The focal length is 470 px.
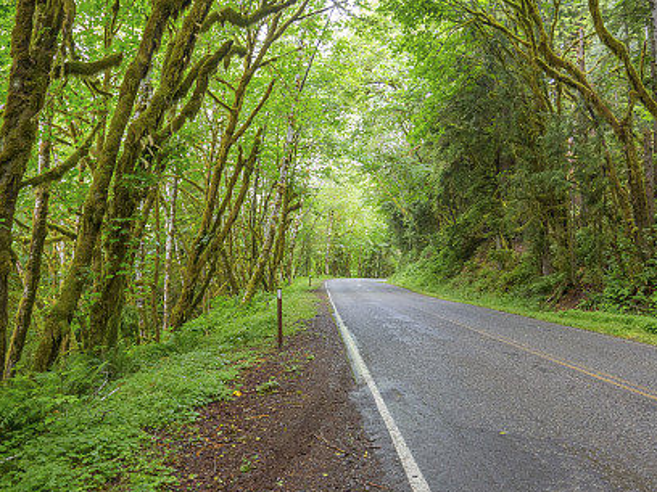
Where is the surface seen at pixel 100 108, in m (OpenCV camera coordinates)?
(-3.79, -2.32, 9.31)

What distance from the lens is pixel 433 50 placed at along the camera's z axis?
16.1 meters

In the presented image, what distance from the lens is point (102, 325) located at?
7.73 meters

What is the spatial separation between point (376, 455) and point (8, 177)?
497cm

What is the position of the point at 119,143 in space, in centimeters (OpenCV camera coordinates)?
(-277, -137, 737)

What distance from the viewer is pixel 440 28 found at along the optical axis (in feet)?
52.1

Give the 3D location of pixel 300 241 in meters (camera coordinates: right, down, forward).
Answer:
(-1.83, -0.11, 40.88)

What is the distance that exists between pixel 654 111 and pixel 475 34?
6564 millimetres

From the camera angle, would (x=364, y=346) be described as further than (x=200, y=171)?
No

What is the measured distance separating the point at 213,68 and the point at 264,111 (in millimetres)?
6725

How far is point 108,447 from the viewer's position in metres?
4.46

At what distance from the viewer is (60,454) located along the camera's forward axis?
4327 mm

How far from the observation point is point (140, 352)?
884cm

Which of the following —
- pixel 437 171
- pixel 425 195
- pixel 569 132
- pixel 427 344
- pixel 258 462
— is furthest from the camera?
pixel 425 195

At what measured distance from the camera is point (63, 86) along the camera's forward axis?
285 inches

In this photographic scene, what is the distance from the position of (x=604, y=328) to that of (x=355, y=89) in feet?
45.3

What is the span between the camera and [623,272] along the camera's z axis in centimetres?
1296

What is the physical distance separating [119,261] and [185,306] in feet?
16.3

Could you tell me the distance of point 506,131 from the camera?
16663 millimetres

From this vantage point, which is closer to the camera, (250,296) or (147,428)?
(147,428)

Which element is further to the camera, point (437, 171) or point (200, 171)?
point (437, 171)

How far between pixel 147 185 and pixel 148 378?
269cm

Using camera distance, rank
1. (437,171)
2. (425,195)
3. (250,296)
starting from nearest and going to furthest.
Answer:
1. (250,296)
2. (437,171)
3. (425,195)
